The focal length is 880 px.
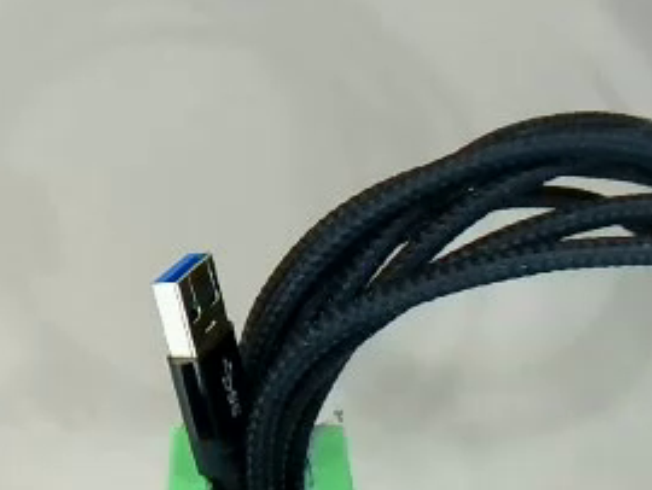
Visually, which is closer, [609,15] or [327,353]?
[327,353]

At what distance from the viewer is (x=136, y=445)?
0.241 m

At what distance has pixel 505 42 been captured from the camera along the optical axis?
0.734 ft

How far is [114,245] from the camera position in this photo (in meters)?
0.228

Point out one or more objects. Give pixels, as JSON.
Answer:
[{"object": "coiled black cable", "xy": [585, 298]}]

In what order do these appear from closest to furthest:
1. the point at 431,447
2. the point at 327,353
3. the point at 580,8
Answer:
the point at 327,353, the point at 580,8, the point at 431,447

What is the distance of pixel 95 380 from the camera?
236 millimetres

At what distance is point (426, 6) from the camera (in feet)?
0.722

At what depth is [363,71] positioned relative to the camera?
8.77 inches

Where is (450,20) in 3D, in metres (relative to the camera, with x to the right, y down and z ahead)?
(0.033, -0.058, 0.221)

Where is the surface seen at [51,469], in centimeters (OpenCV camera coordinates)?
(-7.9, 6.6, 24.1)

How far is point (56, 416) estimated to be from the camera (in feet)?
0.778

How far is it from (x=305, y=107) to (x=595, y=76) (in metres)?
0.079

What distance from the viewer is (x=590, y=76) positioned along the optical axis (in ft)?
0.747

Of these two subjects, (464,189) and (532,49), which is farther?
(532,49)

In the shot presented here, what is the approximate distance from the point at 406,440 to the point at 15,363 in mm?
113

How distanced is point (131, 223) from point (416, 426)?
0.322 ft

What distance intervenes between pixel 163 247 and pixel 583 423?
0.133 m
